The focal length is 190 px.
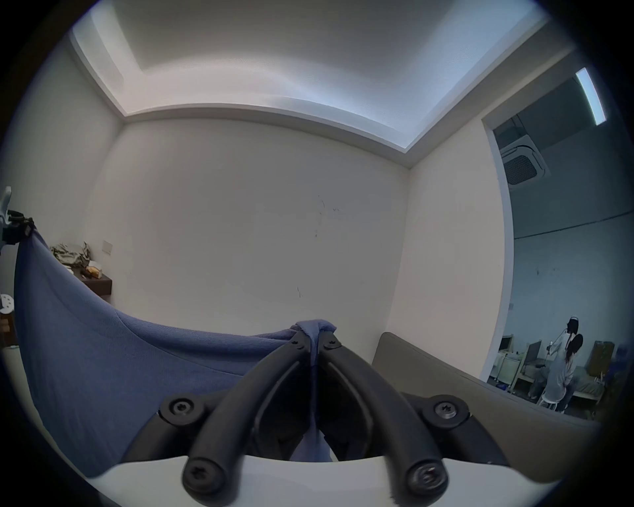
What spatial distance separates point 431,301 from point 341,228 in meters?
0.751

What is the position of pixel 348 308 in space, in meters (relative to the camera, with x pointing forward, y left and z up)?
(1.236, -0.212, -0.373)

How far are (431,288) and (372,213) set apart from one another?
0.684 metres

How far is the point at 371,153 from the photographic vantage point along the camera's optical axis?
4.548 ft

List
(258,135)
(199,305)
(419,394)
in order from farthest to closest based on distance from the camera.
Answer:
(258,135)
(199,305)
(419,394)

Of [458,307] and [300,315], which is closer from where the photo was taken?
[458,307]

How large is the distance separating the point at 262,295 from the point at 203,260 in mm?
470

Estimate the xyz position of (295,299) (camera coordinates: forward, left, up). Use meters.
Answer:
(1.189, 0.142, -0.294)

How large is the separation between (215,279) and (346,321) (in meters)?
0.928

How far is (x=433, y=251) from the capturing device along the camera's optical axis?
99.0 cm

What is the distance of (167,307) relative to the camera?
3.402ft

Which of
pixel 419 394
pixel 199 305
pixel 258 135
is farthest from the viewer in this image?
pixel 258 135

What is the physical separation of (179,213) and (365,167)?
4.820ft

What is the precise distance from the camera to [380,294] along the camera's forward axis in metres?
1.281

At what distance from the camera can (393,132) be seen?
51.62 inches

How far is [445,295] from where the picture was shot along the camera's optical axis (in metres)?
0.803

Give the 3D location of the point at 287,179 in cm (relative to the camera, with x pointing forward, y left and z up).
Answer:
(125.4, 21.4, 53.0)

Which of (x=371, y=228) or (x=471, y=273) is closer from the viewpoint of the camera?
(x=471, y=273)

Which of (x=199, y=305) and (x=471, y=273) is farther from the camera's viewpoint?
(x=199, y=305)

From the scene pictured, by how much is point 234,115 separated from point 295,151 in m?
0.640

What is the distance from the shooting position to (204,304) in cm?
108.7

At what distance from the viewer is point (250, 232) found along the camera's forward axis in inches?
46.61

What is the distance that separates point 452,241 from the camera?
0.844 m
